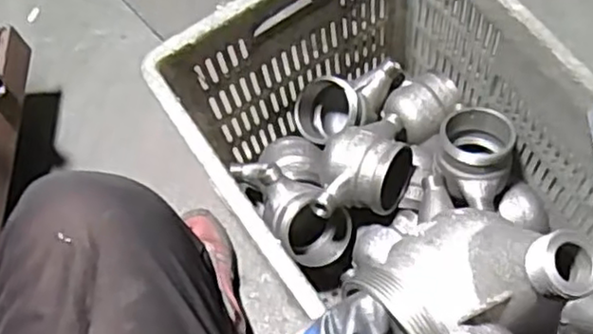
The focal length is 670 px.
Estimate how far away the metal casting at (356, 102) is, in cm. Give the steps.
Endpoints: (296, 123), (403, 72)
Real span: about 14.2 cm
Span in the image = sqrt((403 - 296)^2 + (123 - 72)^2) = 119 px
Distance = focal length * real span / span in the image = 670 * 14.2 / 119 = 79.9 cm
